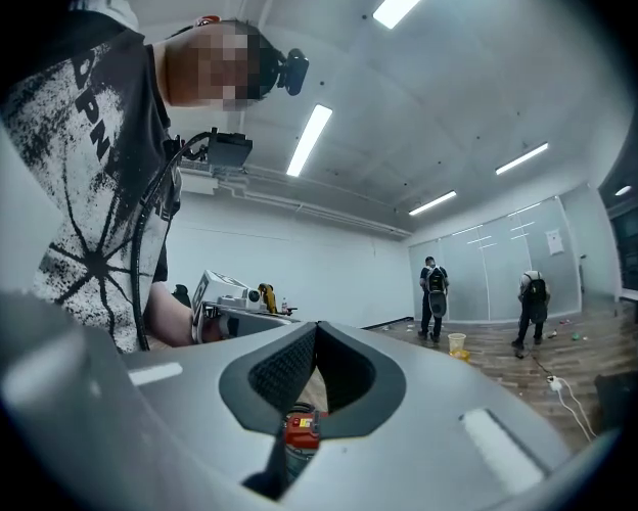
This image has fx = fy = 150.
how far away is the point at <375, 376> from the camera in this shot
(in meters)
~0.053 meters.
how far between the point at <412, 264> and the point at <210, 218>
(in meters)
~6.102 meters.
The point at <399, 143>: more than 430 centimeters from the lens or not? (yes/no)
No.
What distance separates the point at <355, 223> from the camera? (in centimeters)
~424.8 centimeters.
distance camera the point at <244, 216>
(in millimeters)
~3253 millimeters.
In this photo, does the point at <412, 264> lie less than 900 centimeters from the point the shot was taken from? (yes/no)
Yes.
